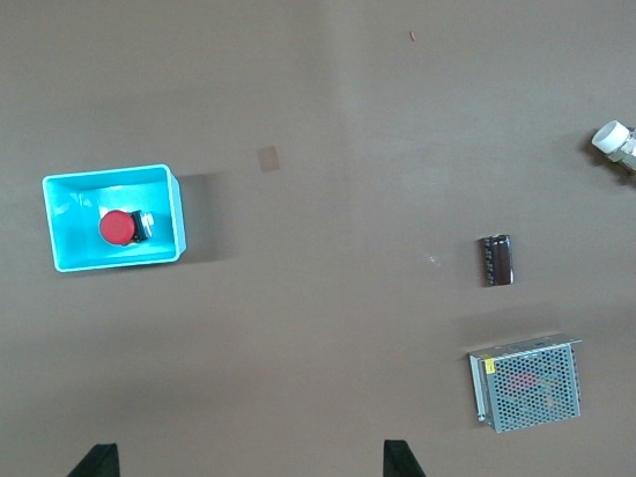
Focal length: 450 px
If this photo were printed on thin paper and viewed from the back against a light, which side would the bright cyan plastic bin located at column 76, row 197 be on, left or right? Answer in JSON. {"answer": "right"}
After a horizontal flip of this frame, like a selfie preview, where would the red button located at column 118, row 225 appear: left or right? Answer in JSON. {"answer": "right"}
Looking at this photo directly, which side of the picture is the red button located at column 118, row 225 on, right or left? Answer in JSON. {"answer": "left"}
